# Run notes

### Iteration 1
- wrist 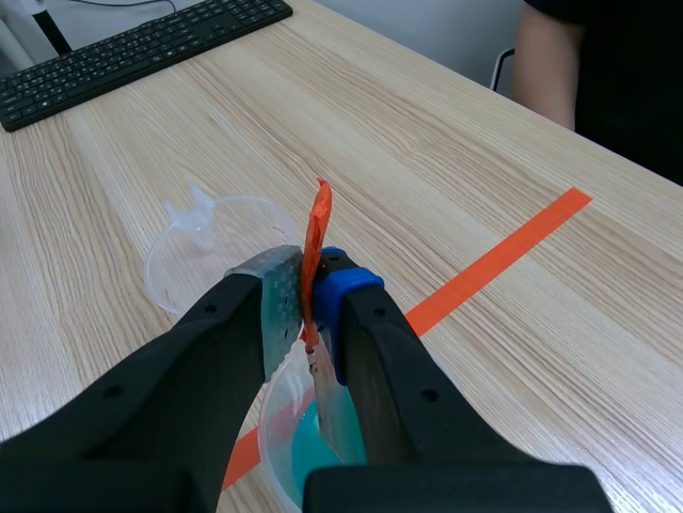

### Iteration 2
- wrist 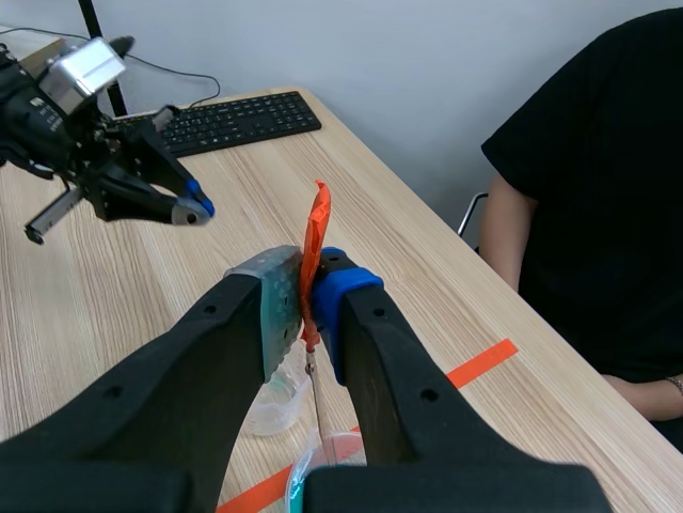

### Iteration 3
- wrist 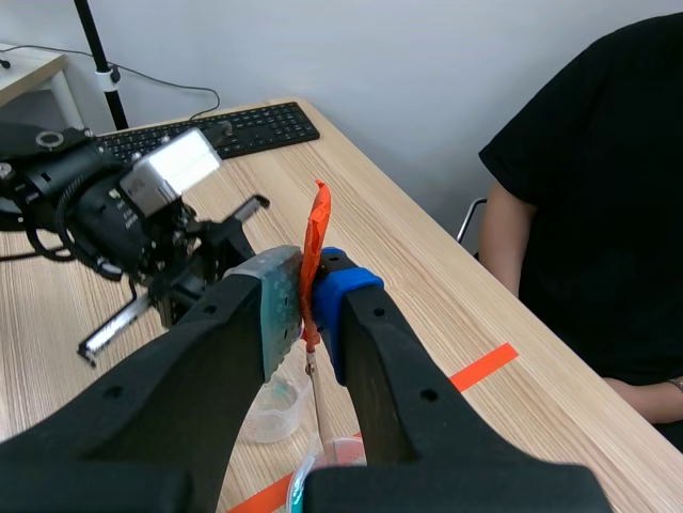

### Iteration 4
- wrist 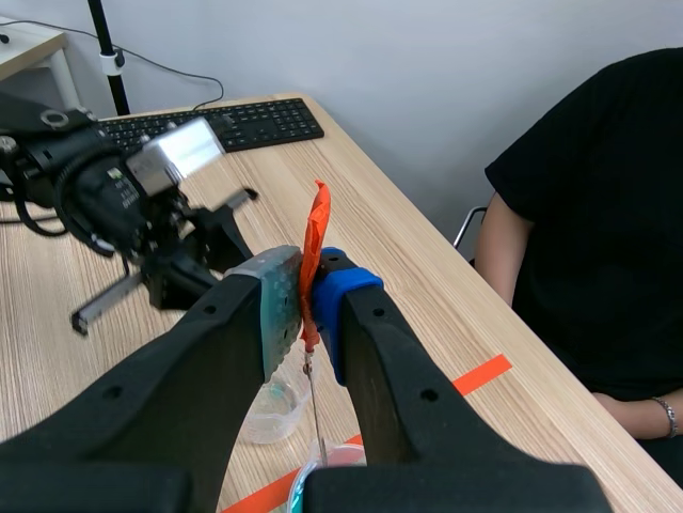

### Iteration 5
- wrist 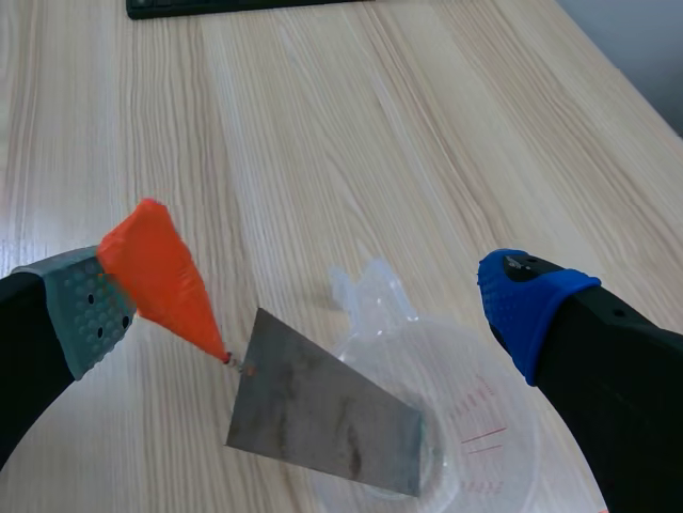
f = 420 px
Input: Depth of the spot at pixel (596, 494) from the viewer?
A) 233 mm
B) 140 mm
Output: A
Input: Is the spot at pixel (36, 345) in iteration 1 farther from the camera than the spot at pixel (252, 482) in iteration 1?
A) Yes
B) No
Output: A
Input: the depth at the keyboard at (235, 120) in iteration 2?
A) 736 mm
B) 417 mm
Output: A
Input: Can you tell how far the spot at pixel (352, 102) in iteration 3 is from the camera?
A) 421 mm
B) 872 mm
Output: B
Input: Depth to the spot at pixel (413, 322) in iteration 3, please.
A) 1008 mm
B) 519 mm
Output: B
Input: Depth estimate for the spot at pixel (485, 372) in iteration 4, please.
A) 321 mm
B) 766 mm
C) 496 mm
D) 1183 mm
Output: C
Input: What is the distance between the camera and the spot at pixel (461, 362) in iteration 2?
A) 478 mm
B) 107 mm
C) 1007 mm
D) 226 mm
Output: A
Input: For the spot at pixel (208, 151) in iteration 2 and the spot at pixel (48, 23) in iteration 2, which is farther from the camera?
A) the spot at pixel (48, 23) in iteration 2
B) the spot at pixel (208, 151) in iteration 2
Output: A
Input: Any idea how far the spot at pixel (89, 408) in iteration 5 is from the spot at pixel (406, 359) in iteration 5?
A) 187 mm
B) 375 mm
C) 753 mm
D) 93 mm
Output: A
